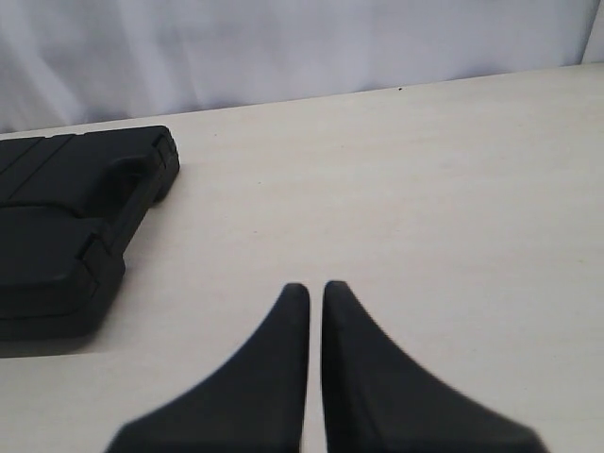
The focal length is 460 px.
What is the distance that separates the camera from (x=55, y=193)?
1.406ft

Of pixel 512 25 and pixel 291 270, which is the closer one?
pixel 291 270

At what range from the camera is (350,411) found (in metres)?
0.06

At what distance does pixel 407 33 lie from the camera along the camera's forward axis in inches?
26.15

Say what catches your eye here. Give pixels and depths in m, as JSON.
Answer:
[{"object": "case", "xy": [66, 237], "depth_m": 0.369}]

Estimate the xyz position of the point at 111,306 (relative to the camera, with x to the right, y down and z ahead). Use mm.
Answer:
(-158, 82, 391)

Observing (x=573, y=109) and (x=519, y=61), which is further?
(x=519, y=61)

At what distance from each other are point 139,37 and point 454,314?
566 mm

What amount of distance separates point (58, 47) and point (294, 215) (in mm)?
460

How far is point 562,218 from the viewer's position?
0.42 metres

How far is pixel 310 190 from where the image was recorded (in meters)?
0.50

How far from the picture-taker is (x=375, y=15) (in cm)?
64.8

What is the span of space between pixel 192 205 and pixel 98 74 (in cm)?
32.7

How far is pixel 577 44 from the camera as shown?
68.1 cm

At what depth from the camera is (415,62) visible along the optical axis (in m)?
0.69

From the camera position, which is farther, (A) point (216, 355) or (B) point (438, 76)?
(B) point (438, 76)

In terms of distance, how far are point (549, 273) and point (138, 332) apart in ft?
1.06

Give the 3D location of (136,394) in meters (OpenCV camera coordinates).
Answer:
(-0.112, 0.126, 0.319)
